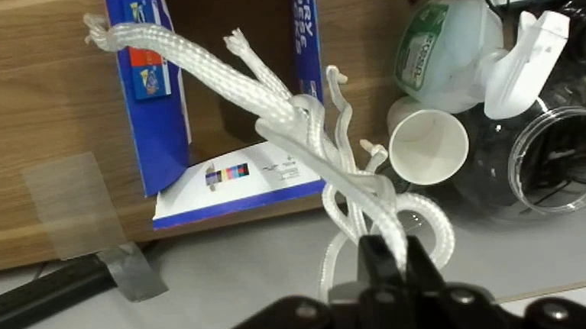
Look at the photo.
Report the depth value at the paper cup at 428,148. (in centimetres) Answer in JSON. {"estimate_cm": 65.1}
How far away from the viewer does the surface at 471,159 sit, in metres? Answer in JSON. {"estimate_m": 0.678}
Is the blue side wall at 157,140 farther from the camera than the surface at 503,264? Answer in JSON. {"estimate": false}
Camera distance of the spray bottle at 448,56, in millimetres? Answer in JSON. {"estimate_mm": 573}
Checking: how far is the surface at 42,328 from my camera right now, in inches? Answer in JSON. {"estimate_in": 25.2}
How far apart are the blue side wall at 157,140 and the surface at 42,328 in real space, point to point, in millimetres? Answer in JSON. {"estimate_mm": 310}
